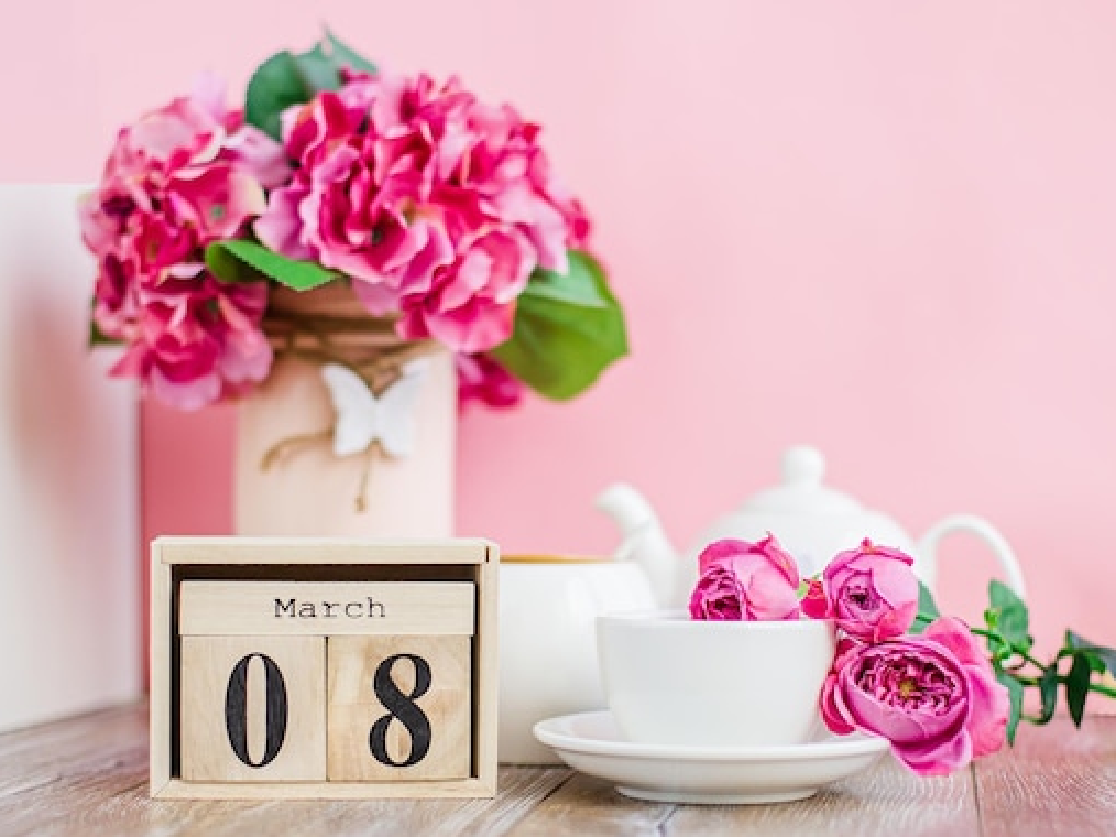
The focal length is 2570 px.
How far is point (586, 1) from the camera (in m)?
1.54
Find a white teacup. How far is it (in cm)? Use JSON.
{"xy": [714, 679], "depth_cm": 108.6}
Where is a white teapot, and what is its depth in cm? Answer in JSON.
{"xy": [791, 523], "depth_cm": 132.7}
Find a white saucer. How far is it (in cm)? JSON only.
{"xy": [703, 765], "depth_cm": 106.8}
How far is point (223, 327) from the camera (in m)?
1.33
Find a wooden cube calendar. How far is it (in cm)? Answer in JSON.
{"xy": [322, 666], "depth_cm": 111.0}
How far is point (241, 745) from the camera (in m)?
1.11
